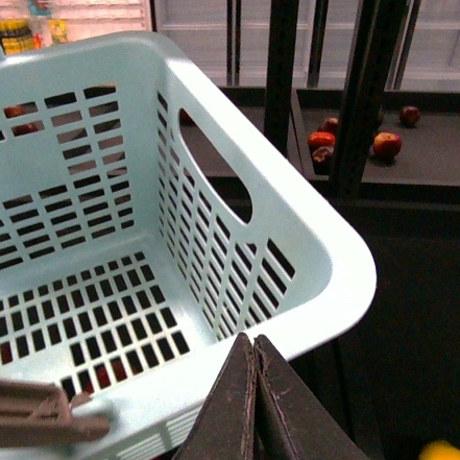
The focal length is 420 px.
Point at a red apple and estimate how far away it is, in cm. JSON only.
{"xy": [387, 145], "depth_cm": 111.2}
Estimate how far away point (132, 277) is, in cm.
40.5
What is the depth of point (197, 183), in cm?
29.1
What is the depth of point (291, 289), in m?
0.21
